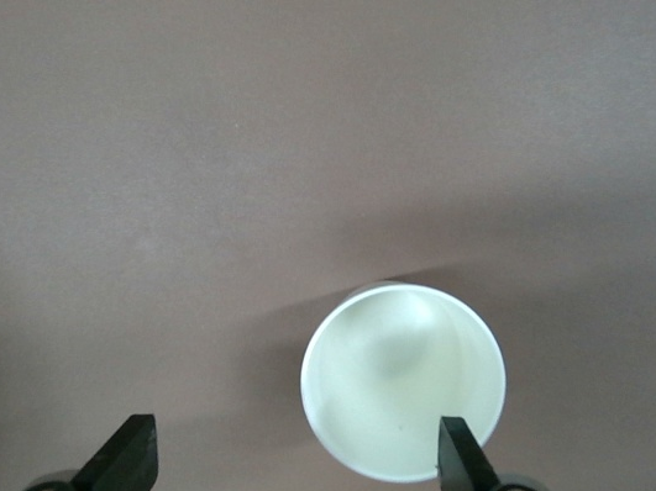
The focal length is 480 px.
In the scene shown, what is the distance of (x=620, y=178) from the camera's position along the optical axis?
25.2cm

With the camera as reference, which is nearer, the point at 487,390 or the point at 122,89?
the point at 487,390

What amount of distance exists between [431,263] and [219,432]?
15.2cm

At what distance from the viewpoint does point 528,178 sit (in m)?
0.253

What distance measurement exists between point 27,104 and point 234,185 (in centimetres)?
12.0

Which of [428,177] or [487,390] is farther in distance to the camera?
[428,177]

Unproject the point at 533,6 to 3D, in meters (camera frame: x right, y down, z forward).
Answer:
(0.105, -0.123, 0.248)

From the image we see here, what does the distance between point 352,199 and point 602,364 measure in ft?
0.537

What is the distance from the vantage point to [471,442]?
0.129 metres

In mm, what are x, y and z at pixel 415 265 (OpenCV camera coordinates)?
(47, 11, 258)

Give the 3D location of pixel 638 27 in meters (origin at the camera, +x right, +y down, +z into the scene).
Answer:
(0.159, -0.112, 0.247)

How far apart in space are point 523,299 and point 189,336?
0.184 m

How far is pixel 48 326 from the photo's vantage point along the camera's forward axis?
0.266 meters

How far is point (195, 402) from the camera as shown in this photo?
26.6 cm

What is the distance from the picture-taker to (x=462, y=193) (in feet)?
0.835

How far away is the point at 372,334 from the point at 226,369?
3.28 inches

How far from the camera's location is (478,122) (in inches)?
9.93

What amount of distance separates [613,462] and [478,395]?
12.2 cm

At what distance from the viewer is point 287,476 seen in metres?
0.267

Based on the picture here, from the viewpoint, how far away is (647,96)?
9.80 inches

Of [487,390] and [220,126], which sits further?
[220,126]
